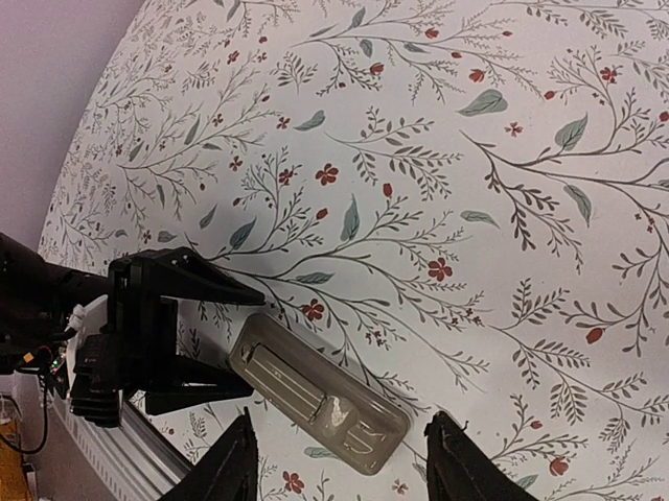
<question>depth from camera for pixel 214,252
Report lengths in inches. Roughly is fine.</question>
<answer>About 11 in.</answer>
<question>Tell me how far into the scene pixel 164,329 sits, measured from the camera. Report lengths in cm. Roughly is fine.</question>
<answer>About 25 cm.</answer>
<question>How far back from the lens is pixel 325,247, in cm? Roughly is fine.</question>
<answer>About 24 cm.</answer>
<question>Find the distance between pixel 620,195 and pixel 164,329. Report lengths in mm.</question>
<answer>About 324 mm.</answer>
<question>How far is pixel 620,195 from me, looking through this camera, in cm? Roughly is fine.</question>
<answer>About 16 cm.</answer>
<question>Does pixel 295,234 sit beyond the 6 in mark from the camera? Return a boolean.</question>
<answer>True</answer>
